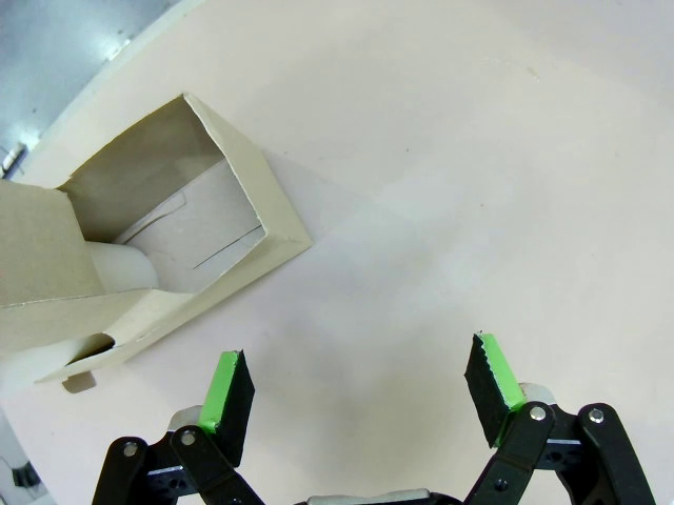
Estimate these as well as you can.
Depth reading at the spot at x=415, y=142?
A) 240mm
B) 455mm
C) 864mm
=> A
In this image, is the spot at x=334, y=57 over 320mm away from the camera?
A) Yes
B) No
=> B
Is the distance from the camera to the spot at x=63, y=139 greater than the distance to the spot at x=387, y=156?
A) Yes
B) No
=> A
The carrier at x=159, y=243 closer than the spot at x=242, y=278?
A) Yes
B) No
=> B
What's the distance to the spot at x=401, y=274 from the camera position?
A) 364mm
B) 237mm
=> B
Range to the spot at x=459, y=297?
A) 39mm
B) 71mm
C) 231mm
D) 128mm
=> C
How far are the carrier at x=159, y=243 and the spot at x=387, y=156 from each other?
A) 108mm
B) 174mm
=> B
Please compute the straight-line distance between the spot at x=459, y=297 and the spot at x=242, y=278.
A) 225mm
B) 132mm
C) 653mm
D) 384mm
=> B
